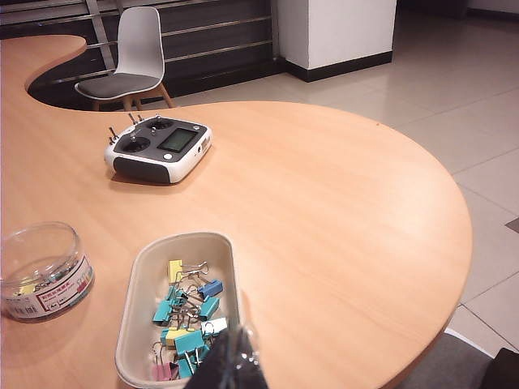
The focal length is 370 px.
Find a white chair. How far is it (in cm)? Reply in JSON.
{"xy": [133, 49], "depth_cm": 220.8}
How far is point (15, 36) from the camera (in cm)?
265.4
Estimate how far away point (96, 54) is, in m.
2.942
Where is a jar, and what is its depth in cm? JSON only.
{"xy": [45, 271], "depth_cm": 40.8}
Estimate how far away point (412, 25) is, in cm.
477.2
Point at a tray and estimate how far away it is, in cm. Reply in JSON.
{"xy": [142, 280], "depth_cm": 40.6}
